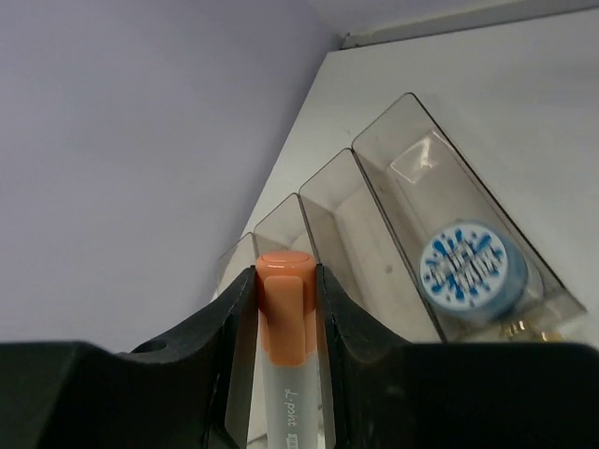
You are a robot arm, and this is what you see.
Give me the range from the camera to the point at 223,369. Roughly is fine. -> 74 mm.
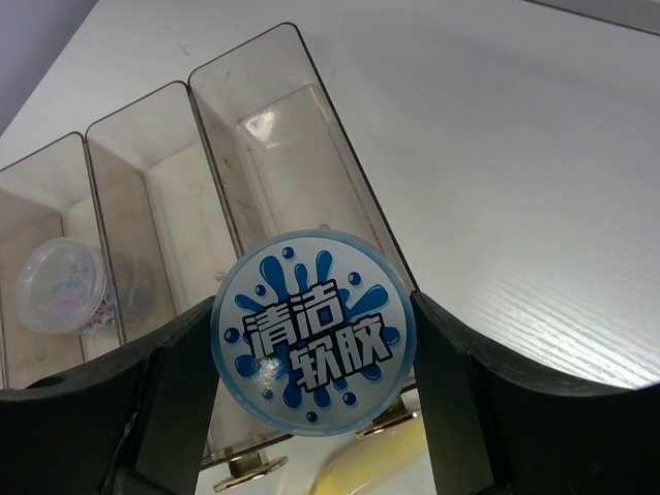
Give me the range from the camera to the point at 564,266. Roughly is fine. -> 231 mm.
